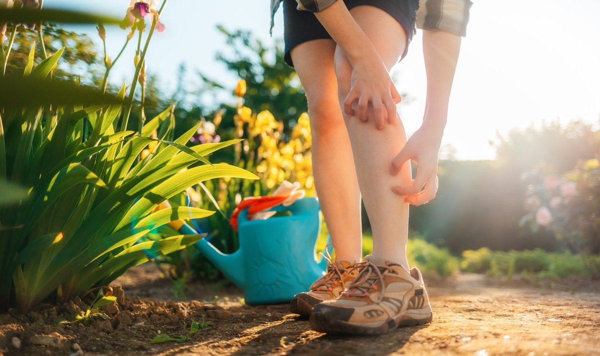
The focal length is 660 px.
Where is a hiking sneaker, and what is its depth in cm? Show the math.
Pixel: (376, 301)
Endpoints: (310, 320), (424, 287)
Size in pixels = sqrt((424 - 310)**2 + (320 - 287)**2) = 119 px
True size ~ 21.1 cm
Depth = focal length * true size / size in pixels = 660 * 21.1 / 119 = 117.0 cm
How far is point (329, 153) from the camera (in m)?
1.494
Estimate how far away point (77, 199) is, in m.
1.248
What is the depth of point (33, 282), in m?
1.213
